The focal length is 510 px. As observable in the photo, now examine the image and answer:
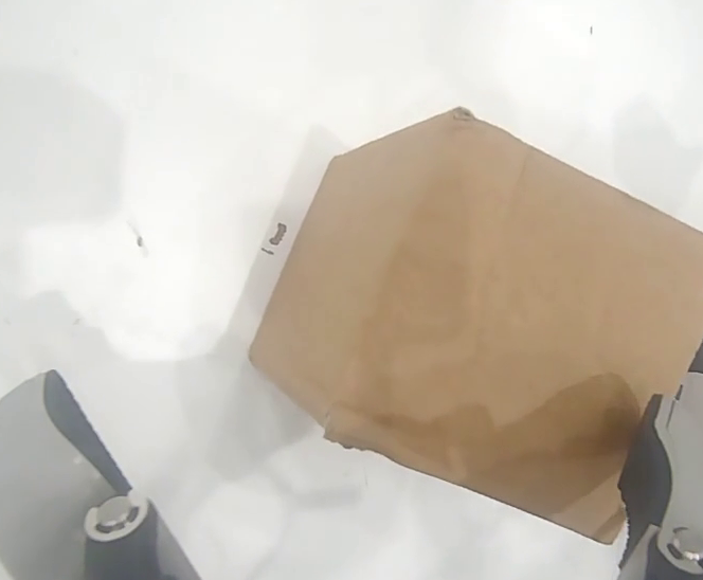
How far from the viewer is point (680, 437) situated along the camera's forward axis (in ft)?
0.305

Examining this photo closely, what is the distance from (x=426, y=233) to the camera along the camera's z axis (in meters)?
0.120

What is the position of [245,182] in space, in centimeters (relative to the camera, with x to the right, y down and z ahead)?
(-3.5, -3.5, 18.0)

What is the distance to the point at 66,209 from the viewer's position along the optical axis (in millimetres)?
161

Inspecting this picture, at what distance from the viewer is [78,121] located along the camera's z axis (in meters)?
0.161

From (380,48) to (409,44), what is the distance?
1.2cm

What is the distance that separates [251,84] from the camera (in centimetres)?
17.8

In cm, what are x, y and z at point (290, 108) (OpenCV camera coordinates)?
(-2.0, -6.0, 18.4)

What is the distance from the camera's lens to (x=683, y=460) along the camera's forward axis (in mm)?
88

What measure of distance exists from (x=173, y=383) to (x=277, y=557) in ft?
0.279

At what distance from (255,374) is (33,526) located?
11.3 centimetres

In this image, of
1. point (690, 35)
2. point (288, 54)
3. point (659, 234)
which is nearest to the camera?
point (659, 234)

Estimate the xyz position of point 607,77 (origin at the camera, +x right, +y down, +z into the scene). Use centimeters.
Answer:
(11.7, -9.7, 23.5)

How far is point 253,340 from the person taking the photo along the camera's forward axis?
0.608 ft

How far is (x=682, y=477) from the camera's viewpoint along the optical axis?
84mm

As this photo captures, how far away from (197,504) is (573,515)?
0.134 m

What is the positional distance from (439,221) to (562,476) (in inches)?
2.69

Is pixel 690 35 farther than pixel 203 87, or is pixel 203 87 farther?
pixel 690 35

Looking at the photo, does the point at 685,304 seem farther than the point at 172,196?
No

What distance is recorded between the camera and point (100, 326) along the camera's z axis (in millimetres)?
167

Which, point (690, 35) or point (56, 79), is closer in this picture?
point (56, 79)

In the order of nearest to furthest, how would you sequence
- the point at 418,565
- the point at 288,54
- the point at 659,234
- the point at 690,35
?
the point at 659,234
the point at 288,54
the point at 418,565
the point at 690,35

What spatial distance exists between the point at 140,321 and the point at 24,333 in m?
0.032
